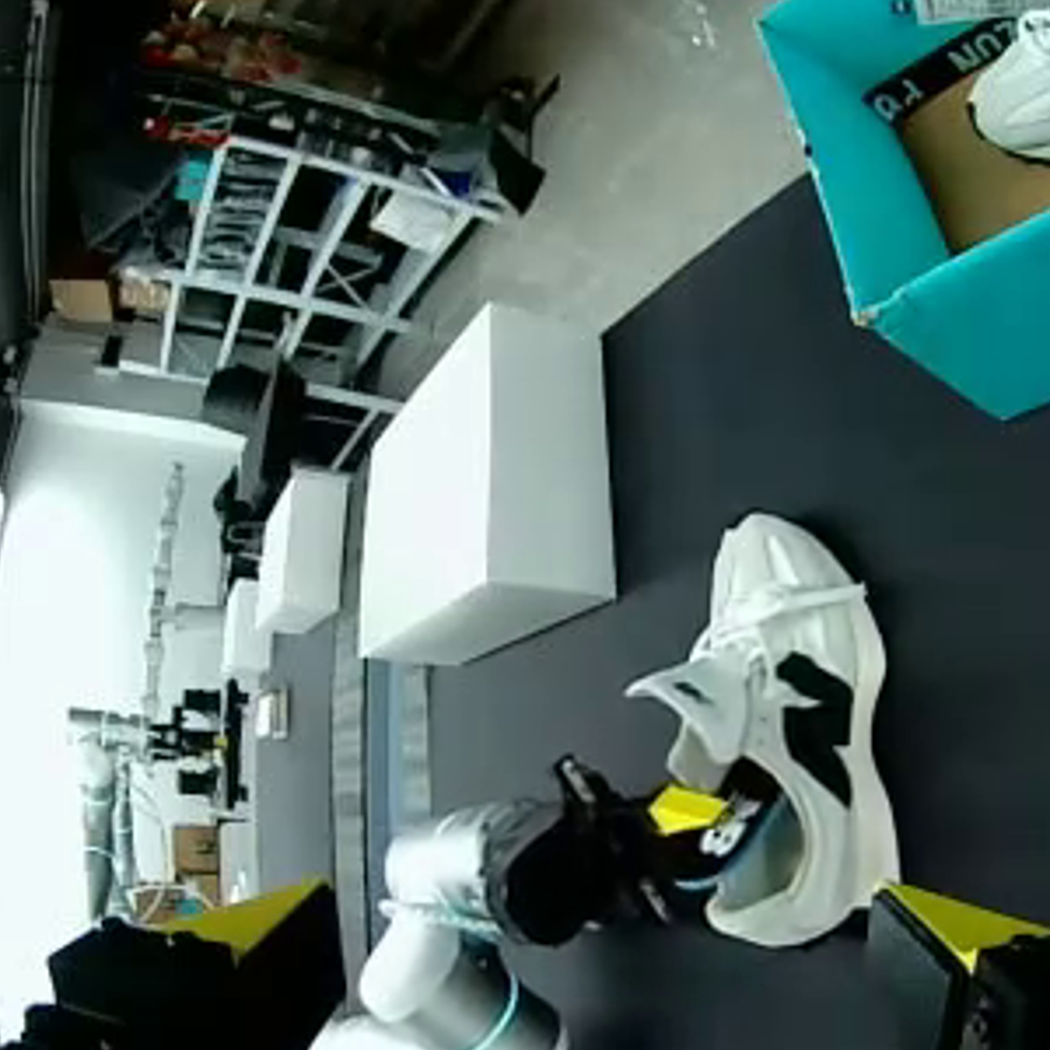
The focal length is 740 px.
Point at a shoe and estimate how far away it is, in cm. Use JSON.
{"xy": [775, 694], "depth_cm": 42.7}
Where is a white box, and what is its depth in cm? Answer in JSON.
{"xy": [488, 484], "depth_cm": 64.2}
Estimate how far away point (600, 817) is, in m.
0.464
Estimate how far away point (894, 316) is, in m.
0.299
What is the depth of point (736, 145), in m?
1.784
